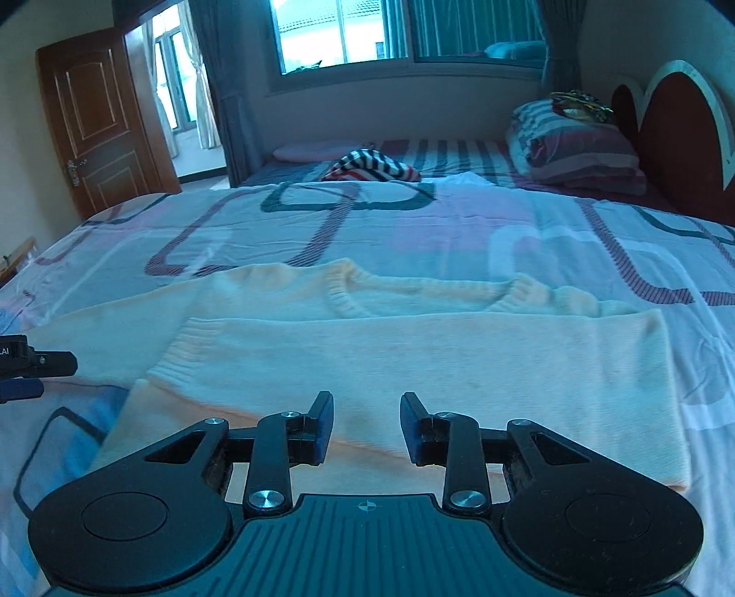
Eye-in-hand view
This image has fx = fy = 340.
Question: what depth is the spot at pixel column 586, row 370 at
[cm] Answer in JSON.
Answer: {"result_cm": 19.7}

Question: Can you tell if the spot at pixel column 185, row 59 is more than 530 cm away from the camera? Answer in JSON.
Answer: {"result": false}

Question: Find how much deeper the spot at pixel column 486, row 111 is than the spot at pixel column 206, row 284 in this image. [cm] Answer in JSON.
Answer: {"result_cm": 122.8}

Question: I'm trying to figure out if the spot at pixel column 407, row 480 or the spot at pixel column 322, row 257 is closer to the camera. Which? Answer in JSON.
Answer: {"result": "spot at pixel column 407, row 480"}

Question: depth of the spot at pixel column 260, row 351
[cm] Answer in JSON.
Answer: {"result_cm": 24.8}

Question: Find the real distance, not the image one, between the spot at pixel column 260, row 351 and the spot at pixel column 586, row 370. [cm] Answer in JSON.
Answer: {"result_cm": 23.4}

